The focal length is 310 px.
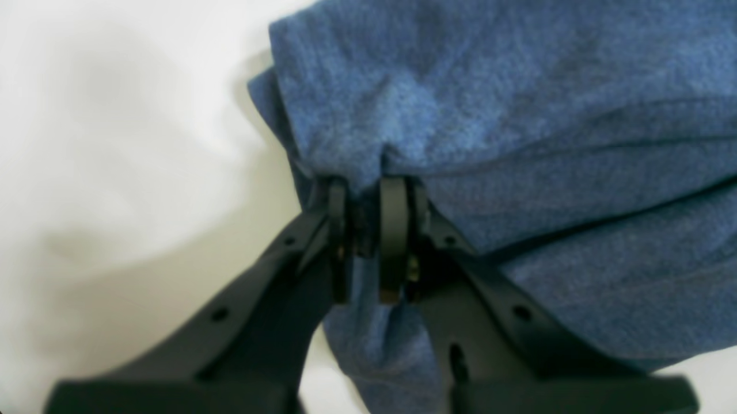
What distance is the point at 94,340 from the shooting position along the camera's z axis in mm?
185

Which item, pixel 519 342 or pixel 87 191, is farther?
pixel 87 191

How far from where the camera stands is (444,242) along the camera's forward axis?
3.44 inches

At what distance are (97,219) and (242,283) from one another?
15.5 cm

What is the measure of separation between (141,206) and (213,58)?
0.086m

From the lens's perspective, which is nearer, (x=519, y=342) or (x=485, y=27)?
(x=519, y=342)

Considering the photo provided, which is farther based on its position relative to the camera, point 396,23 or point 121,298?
point 121,298

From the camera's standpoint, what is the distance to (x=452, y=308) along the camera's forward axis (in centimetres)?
7.9

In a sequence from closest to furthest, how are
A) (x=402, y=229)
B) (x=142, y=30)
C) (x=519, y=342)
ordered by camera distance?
(x=519, y=342), (x=402, y=229), (x=142, y=30)

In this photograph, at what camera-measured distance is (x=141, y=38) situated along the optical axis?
14.4cm

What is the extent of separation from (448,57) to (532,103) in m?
0.035

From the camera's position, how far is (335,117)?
0.373 ft

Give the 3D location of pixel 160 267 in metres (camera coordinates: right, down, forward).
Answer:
(-0.118, 0.032, 0.171)

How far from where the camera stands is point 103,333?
184mm

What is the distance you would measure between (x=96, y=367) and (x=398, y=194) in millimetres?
227

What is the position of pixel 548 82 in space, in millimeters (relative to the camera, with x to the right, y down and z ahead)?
(64, -47, 114)

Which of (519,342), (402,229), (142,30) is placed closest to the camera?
(519,342)

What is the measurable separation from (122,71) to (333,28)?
0.114 meters

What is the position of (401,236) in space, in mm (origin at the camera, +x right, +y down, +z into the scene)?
(8, 8, 95)

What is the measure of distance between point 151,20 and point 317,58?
0.092 metres

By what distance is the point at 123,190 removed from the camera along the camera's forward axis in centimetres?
16.3

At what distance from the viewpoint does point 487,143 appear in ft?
0.374

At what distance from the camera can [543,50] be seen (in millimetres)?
114
